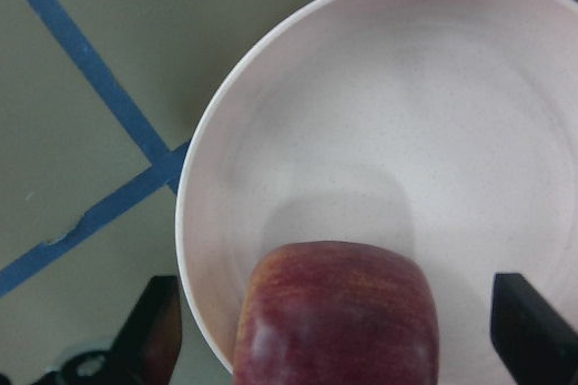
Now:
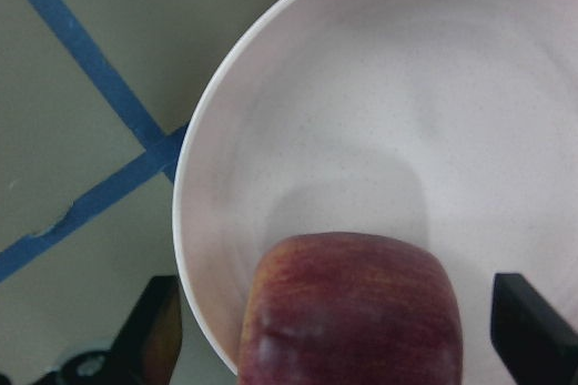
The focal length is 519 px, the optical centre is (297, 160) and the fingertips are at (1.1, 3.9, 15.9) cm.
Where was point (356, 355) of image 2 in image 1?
[340, 352]
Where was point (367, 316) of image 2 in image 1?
[350, 317]
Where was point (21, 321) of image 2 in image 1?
[33, 324]
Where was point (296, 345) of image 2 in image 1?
[286, 343]
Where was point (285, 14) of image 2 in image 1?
[280, 40]
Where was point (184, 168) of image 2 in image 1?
[187, 179]
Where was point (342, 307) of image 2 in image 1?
[328, 308]
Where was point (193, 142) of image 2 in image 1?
[195, 156]
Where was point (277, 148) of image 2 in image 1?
[273, 162]
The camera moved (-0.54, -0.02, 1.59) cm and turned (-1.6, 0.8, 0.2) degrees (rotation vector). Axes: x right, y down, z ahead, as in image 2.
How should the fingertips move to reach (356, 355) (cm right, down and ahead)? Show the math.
Match in image 1: (340, 352)
Lens distortion: small
Corrected for the turn = (340, 352) rotated by (1.6, -0.8, -0.2) degrees = (333, 335)
Shift in x = 333 - 356 = -23 px
Pixels from centre = 333 - 297 = 36 px
Depth = (focal length × move right - pixels from centre × move ahead) / shift = (519 × (-0.54) - 36 × 1.59) / (-23) = (-280.26 - 57.24) / (-23) = -337.5 / (-23) = 14.7 cm
Right of the camera = (x - centre x) × depth / focal length = (356 - 297) × 14.7 / 519 = 1.7 cm
Down from the camera = (y - centre y) × depth / focal length = (355 - 160) × 14.7 / 519 = 5.5 cm
Offset = (right, down, depth) - fingertips = (1.7, 5.5, 14.7) - (1.1, 3.9, 15.9) = (0.6, 1.6, -1.2) cm
Between the fingers? maybe
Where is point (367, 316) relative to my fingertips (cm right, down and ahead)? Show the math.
Match in image 1: (350, 317)
Lens distortion: small
Corrected for the turn = (350, 317) rotated by (1.6, -0.8, -0.2) degrees = (343, 301)
Shift in x = 343 - 367 = -24 px
Pixels from centre = 343 - 297 = 46 px
Depth = (focal length × move right - pixels from centre × move ahead) / shift = (519 × (-0.54) - 46 × 1.59) / (-24) = (-280.26 - 73.14) / (-24) = -353.4 / (-24) = 14.7 cm
Right of the camera = (x - centre x) × depth / focal length = (367 - 297) × 14.7 / 519 = 2.0 cm
Down from the camera = (y - centre y) × depth / focal length = (316 - 160) × 14.7 / 519 = 4.4 cm
Offset = (right, down, depth) - fingertips = (2.0, 4.4, 14.7) - (1.1, 3.9, 15.9) = (0.9, 0.5, -1.2) cm
Between the fingers? yes
